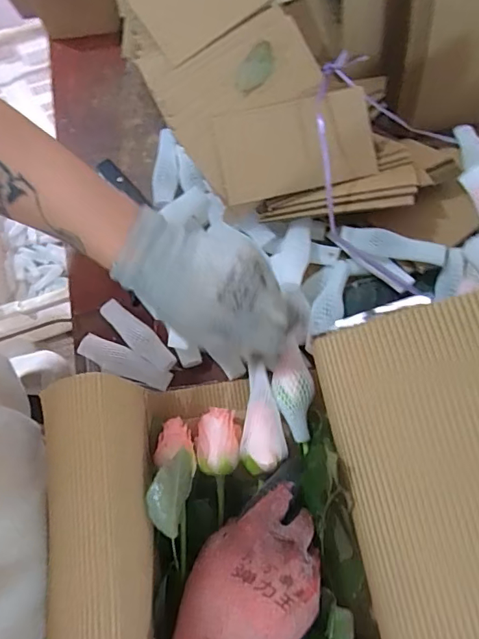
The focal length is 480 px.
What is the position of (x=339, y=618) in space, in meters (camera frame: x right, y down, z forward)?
(0.064, 0.192, 0.307)

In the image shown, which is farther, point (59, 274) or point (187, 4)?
point (59, 274)

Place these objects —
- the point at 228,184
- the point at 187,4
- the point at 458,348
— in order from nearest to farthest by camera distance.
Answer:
the point at 458,348, the point at 228,184, the point at 187,4

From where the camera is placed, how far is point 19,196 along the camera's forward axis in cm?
32.0

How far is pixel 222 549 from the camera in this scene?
29.9cm

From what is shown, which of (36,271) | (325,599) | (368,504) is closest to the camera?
(368,504)

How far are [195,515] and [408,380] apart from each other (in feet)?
0.61

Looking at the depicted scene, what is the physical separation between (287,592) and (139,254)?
23.7 cm

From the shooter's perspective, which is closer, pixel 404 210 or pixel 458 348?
pixel 458 348

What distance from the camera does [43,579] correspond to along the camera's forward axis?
0.29m

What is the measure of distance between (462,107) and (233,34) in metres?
0.26

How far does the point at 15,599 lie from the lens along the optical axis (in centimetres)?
26.1

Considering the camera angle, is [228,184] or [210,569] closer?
[210,569]

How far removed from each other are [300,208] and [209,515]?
0.27 meters

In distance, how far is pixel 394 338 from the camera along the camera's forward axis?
0.26 metres

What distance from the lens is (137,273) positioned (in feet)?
1.10

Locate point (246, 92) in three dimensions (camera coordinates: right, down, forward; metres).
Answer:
(0.006, -0.205, 0.431)

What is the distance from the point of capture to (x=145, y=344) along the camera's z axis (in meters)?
0.46

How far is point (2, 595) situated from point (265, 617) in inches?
5.77

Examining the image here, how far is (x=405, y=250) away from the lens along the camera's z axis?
1.405 feet

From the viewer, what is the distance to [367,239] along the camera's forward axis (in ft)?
1.41

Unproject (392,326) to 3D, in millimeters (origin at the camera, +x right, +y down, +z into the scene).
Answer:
(84, 4, 263)

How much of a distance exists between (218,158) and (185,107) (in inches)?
2.18
